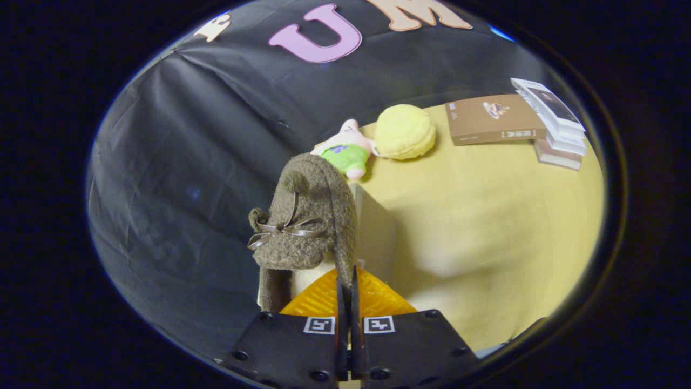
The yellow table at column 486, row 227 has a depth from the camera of 26.6 cm.
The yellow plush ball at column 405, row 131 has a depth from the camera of 35.3 cm.
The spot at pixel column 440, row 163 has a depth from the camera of 37.6 cm.
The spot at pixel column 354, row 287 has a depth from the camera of 10.7 cm.
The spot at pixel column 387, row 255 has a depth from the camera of 31.2 cm.
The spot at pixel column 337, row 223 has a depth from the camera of 13.4 cm.
